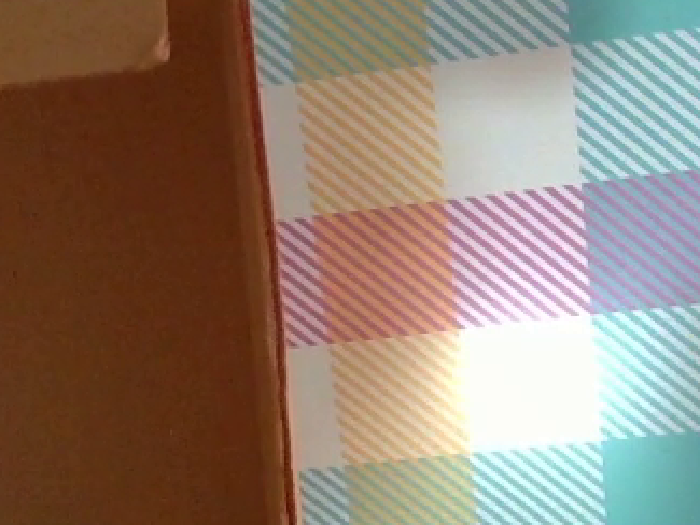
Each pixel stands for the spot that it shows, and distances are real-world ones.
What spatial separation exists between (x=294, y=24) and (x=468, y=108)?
12.4 cm

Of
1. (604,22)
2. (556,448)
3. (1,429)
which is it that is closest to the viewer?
(1,429)

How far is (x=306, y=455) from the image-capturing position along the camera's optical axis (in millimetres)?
587

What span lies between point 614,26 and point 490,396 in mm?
252

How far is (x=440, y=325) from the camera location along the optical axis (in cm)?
57.4

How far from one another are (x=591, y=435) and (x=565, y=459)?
2.4 centimetres

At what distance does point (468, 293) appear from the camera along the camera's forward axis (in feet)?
1.88

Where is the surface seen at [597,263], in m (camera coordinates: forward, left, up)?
(0.570, -0.160, -0.001)

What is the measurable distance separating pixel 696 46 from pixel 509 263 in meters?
0.18

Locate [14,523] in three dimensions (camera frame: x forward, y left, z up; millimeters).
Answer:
(113, 47, -36)

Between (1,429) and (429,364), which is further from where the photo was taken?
(429,364)

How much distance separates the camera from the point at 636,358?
58.0cm

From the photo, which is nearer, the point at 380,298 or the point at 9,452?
the point at 9,452

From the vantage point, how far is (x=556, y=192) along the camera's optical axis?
0.56 m

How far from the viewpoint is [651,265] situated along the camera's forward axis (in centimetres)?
57.0

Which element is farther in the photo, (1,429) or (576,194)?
(576,194)

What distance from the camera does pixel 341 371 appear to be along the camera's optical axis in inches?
22.75

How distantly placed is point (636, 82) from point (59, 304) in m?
0.51

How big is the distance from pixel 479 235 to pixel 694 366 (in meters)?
0.17

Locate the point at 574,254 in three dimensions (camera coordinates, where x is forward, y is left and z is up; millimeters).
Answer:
(569, -145, 5)

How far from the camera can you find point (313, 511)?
59.3cm

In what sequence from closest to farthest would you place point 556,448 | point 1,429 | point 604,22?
point 1,429, point 604,22, point 556,448

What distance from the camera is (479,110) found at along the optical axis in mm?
553
